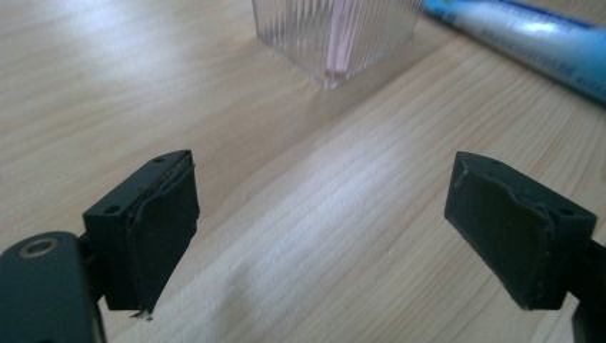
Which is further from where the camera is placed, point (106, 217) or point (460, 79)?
point (460, 79)

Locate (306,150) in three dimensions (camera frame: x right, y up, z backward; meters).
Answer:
(0.002, 0.012, -0.179)

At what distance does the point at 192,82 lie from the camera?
8.00 inches

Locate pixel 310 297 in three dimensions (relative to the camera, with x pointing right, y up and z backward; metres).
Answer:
(0.003, -0.056, -0.138)

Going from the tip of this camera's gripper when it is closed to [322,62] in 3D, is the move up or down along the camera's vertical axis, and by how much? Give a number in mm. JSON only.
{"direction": "up", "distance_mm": 70}

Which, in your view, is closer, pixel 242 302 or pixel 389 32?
pixel 242 302

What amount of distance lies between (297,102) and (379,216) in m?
0.089

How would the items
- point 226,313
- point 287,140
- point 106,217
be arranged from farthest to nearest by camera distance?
point 287,140, point 226,313, point 106,217

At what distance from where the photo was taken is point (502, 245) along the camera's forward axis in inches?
3.08

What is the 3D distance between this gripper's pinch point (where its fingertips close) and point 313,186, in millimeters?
56

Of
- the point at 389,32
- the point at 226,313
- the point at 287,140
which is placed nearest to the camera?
the point at 226,313

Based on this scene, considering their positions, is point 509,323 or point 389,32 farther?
point 389,32

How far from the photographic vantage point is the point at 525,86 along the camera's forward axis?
21.8cm

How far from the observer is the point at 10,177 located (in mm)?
161

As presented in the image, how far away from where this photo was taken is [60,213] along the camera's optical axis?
0.152 metres

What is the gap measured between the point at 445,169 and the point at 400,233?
5.1 centimetres

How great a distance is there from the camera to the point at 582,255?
65mm

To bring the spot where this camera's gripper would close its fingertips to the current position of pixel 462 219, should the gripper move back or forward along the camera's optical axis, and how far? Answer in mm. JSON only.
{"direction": "back", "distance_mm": 19}

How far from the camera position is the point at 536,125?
199 millimetres

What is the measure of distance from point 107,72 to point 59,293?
0.643 ft

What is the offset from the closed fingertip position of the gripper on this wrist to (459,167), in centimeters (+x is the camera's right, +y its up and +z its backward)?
(3.7, 0.3, 1.9)

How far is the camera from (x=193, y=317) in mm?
131

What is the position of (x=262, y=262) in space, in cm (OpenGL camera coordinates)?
(-1.9, -4.2, -14.5)

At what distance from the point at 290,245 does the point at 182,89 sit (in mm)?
125

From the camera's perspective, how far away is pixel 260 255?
14.6cm

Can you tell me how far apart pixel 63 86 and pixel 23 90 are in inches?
0.90
